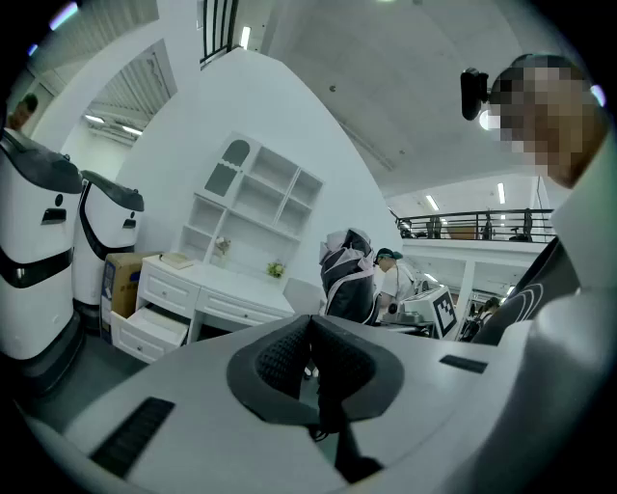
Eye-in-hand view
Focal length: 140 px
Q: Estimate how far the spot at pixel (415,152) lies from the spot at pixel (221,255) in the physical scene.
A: 6.08 meters
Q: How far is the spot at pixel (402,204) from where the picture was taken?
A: 5.23 meters
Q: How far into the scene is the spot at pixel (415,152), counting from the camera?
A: 3.84 meters
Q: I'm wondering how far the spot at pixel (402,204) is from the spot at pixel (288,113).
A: 5.52 meters
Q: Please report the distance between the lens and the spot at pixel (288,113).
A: 1.48 meters
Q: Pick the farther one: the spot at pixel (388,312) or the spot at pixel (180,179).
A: the spot at pixel (180,179)
